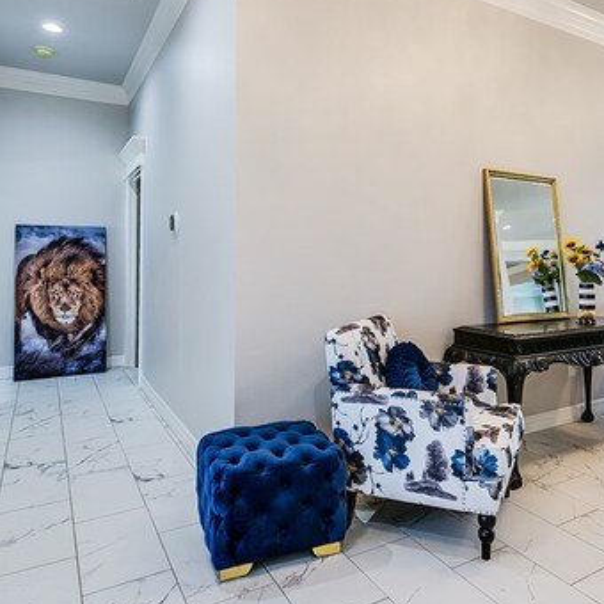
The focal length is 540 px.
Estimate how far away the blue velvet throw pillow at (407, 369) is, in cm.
269.8
